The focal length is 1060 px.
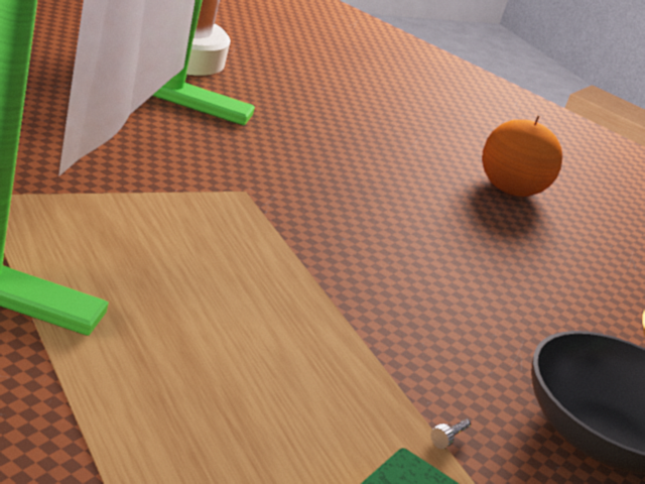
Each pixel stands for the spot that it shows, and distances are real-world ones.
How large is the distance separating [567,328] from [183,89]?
427 millimetres

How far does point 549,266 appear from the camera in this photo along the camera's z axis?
92.2 centimetres

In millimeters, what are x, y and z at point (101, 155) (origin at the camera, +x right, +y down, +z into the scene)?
(-184, -72, 881)

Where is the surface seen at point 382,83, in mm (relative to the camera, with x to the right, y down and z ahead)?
(68, -181, 1206)

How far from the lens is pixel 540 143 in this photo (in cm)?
99.0

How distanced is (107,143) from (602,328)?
43.9 centimetres

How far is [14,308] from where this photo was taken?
668 millimetres

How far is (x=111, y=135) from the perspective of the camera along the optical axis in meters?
0.780

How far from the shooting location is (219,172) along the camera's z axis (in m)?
0.911

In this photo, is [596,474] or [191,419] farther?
[596,474]

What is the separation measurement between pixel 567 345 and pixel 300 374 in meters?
0.200

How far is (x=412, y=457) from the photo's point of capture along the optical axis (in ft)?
1.999

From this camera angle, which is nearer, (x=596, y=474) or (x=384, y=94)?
(x=596, y=474)

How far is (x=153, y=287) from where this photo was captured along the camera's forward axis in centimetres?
73.4

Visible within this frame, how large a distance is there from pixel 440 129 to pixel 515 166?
15.9 cm

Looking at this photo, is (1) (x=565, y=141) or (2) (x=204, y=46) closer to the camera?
(2) (x=204, y=46)

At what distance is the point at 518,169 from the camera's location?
991mm

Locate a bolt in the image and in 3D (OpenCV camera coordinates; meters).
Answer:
(447, 434), at (0.078, 0.119, 0.658)
